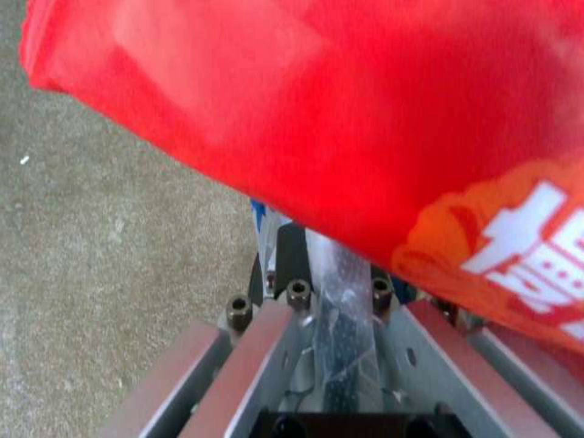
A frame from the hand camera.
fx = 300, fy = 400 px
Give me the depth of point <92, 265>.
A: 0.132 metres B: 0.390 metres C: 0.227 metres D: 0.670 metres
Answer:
B
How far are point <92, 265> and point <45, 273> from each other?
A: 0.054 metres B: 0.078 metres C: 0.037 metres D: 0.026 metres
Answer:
A
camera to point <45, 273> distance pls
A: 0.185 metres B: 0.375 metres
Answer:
B
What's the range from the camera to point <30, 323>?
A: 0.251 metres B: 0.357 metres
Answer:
B
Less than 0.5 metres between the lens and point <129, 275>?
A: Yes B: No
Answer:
A
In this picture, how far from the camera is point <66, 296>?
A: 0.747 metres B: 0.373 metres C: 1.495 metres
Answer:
B
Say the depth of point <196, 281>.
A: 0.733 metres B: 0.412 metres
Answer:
B
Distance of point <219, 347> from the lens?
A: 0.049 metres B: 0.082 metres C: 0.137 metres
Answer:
B
